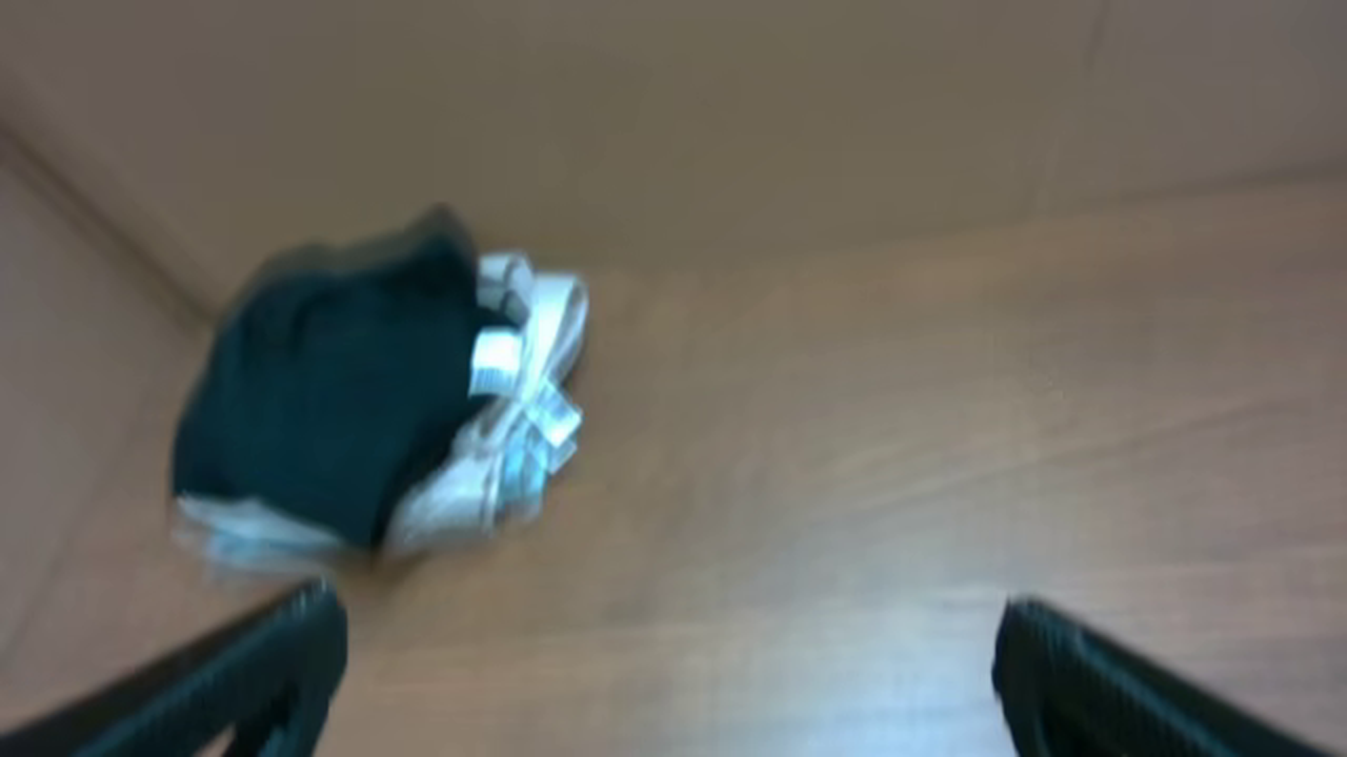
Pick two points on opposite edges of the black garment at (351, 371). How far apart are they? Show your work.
Physical size ≈ 18.3 cm
Endpoints: (229, 319), (465, 420)
Size in the image = √((465 - 229)² + (420 - 319)²) = 257 px
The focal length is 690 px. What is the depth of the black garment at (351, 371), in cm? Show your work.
Depth = focal length · physical size / size in the image = 690 · 18.3 / 257 = 49.1 cm
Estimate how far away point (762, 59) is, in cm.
53.4
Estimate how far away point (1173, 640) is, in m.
0.430
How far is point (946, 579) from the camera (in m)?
0.472
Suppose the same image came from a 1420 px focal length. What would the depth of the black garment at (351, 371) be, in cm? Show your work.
Depth = focal length · physical size / size in the image = 1420 · 18.3 / 257 = 101.1 cm
